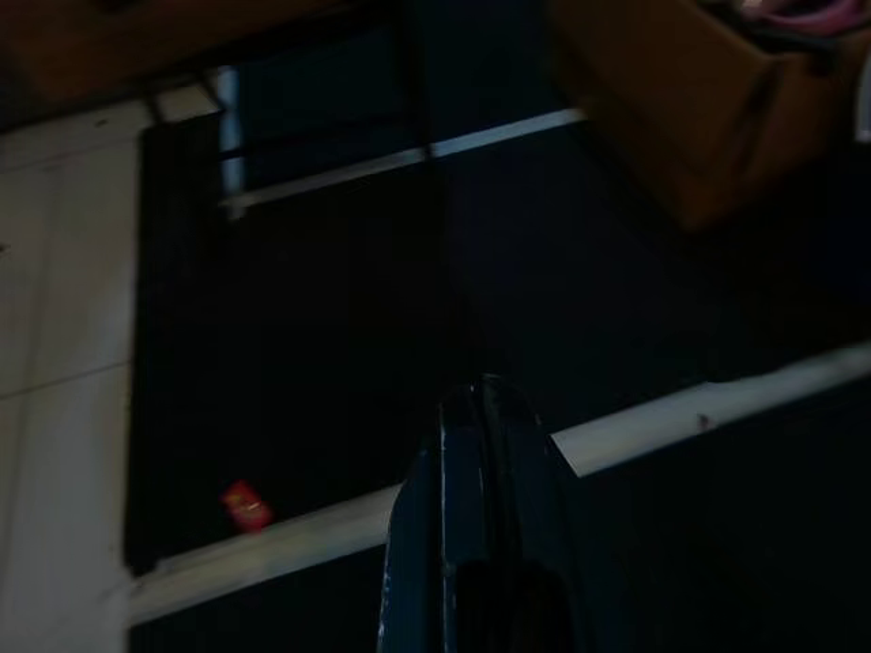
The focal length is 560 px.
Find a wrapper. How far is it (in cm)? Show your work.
Pixel: (245, 505)
Edge pixels: (232, 485), (260, 528)
Span in pixels = √((260 − 232)² + (528 − 485)²) = 51 px
True span ≈ 7.3 cm
Distance from the camera = focal length × true span / span in pixels = 560 × 7.3 / 51 = 80.2 cm
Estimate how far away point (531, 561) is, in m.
0.068
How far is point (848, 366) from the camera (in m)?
0.744
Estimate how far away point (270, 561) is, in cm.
71.3
